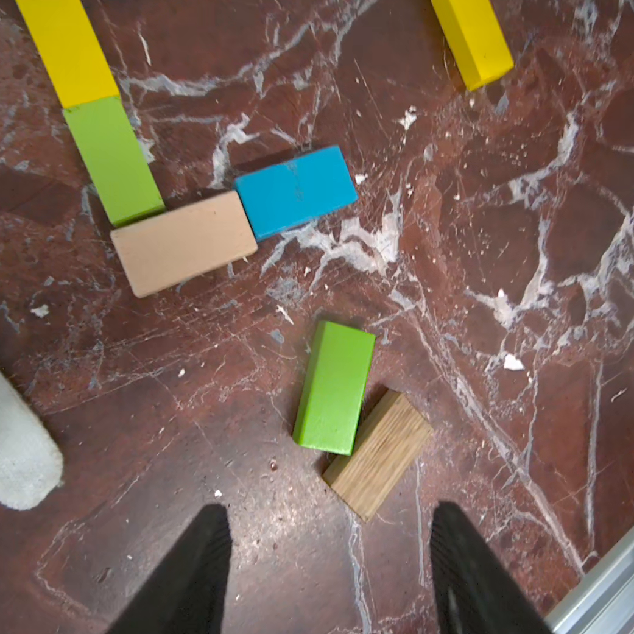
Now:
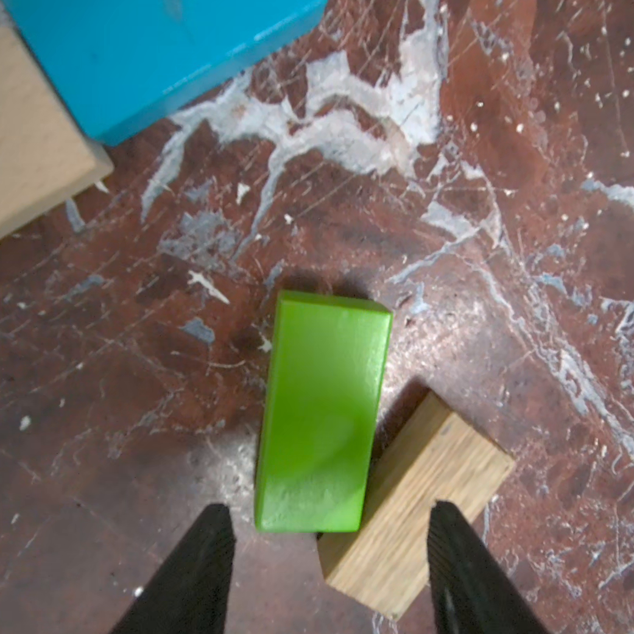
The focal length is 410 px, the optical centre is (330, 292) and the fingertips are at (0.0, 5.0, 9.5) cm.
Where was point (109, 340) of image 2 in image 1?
[233, 334]
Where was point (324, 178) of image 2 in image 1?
[344, 270]
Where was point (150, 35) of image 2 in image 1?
[288, 202]
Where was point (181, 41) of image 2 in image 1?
[300, 205]
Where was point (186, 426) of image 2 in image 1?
[261, 389]
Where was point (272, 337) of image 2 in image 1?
[312, 345]
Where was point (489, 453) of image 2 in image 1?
[419, 420]
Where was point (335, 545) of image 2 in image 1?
[338, 464]
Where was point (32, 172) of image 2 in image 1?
[232, 247]
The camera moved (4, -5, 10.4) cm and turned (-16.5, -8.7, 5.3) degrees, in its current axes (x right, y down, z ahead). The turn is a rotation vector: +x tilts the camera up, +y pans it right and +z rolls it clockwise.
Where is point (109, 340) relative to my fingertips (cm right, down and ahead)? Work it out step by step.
Same point in image 1: (233, 334)
Lens distortion: small
Corrected for the turn = (233, 334) rotated by (16.5, 8.7, -5.3) degrees = (295, 221)
Disparity in x = 295 − 109 = 186 px
Pixels from centre = 295 − 330 = -35 px
Depth = (focal length × move right − pixels from centre × move ahead) / disparity = (410 × 4 − (-35) × 10.4) / 186 = (1640 − (-364)) / 186 = 2004 / 186 = 10.8 cm
Right of the camera = (x − centre x) × depth / focal length = (109 − 330) × 10.8 / 410 = -5.8 cm
Down from the camera = (y − centre y) × depth / focal length = (340 − 292) × 10.8 / 410 = 1.3 cm
From the fingertips = (right, down, depth) − fingertips = (-5.8, 1.3, 10.8) − (0.0, 5.0, 9.5) = (-5.8, -3.7, 1.3) cm
If I closed now, would that point be between the fingertips? no
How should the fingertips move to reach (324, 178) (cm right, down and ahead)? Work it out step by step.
Same point in image 1: (344, 270)
Lens distortion: small
Corrected for the turn = (344, 270) rotated by (16.5, 8.7, -5.3) degrees = (402, 140)
Disparity in x = 402 − 324 = 78 px
Pixels from centre = 402 − 330 = 72 px
Depth = (focal length × move right − pixels from centre × move ahead) / disparity = (410 × 4 − 72 × 10.4) / 78 = (1640 − 748.8) / 78 = 891.2 / 78 = 11.4 cm
Right of the camera ≈ -0.2 cm
Down from the camera ≈ -3.0 cm
From the fingertips = (right, down, depth) − fingertips = (-0.2, -3.0, 11.4) − (0.0, 5.0, 9.5) = (-0.2, -8.0, 1.9) cm
If I closed now, would that point be between the fingertips? no
